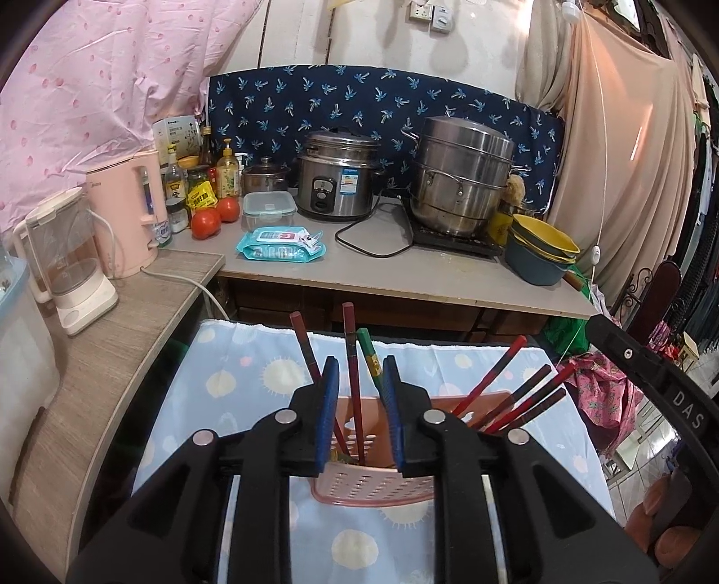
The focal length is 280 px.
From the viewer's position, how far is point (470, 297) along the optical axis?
1.921ft

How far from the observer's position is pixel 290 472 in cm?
6.4

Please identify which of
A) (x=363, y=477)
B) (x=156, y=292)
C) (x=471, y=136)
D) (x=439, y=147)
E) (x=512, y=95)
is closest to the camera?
(x=363, y=477)

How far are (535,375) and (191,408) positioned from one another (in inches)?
15.46

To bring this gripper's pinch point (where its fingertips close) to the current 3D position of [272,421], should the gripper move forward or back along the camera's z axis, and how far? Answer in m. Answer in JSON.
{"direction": "back", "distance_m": 0.057}

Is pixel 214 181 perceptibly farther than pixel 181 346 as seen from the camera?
Yes

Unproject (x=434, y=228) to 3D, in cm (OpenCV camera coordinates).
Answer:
(21.1, -17.9, 75.0)

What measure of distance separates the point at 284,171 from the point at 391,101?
0.463m

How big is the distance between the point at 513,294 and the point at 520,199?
1.205 feet

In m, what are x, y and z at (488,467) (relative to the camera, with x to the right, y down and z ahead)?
(0.037, 0.050, 0.061)

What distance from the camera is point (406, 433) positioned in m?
0.073

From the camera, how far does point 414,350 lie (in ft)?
1.510

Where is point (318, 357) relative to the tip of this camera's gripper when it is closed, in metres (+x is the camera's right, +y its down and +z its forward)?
(-0.063, 0.066, 0.281)

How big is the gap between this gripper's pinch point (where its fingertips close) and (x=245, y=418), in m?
0.261

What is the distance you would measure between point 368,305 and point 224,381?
43.0 centimetres

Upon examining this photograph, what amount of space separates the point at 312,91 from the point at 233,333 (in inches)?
34.59

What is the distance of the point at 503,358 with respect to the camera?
0.691 feet

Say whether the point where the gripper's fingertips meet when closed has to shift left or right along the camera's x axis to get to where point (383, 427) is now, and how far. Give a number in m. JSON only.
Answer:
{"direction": "right", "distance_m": 0.021}

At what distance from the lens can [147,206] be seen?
425mm

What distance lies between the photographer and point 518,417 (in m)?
0.175

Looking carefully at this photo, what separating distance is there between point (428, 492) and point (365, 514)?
0.074 metres

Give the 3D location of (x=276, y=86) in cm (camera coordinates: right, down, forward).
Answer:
(-31.1, -75.8, 78.3)

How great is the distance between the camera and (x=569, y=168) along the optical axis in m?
0.766

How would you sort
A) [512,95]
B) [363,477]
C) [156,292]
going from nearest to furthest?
[363,477] → [156,292] → [512,95]

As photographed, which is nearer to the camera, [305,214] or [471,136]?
[471,136]

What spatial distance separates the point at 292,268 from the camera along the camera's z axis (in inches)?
22.94

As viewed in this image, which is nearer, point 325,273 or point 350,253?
point 325,273
